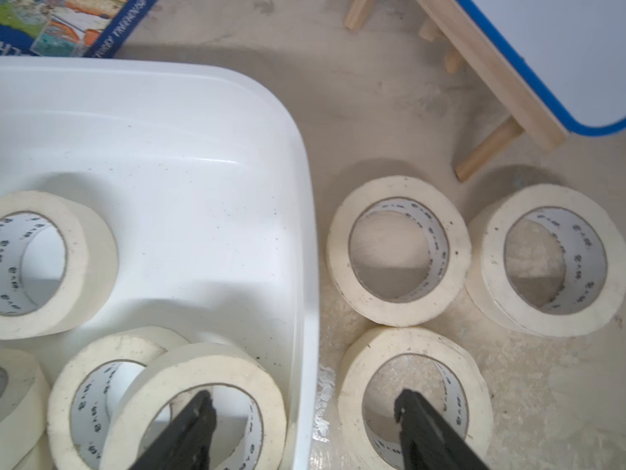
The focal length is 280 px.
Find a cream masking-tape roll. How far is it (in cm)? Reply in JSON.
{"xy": [409, 196], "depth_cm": 23.4}
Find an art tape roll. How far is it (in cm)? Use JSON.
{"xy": [585, 303], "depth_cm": 22.2}
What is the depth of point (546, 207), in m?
0.231
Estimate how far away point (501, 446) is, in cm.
24.5
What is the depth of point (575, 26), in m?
0.165
